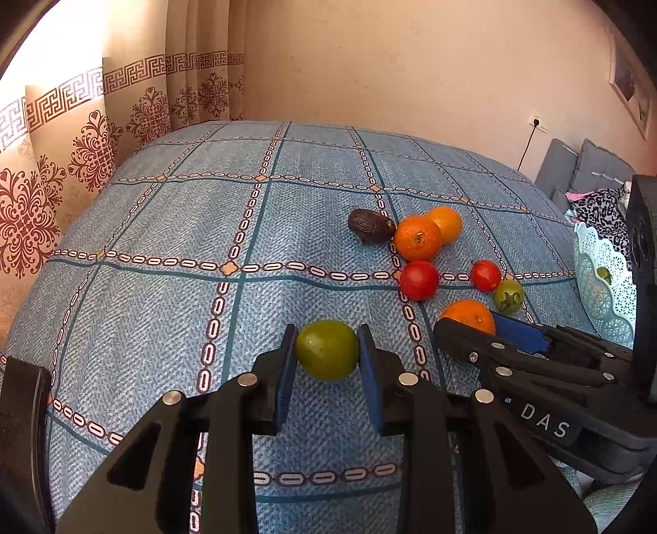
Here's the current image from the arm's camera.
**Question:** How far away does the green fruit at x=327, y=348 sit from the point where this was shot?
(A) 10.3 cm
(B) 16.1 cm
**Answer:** (A)

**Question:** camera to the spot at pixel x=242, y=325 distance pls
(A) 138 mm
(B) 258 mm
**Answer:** (A)

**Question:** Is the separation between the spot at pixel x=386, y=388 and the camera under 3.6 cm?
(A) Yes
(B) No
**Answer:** (B)

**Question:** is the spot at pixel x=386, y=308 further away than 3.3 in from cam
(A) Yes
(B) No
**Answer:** (A)

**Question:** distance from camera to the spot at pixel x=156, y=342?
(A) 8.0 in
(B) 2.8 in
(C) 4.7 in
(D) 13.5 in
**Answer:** (C)

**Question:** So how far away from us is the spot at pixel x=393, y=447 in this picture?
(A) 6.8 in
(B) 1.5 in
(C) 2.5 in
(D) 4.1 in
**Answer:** (D)

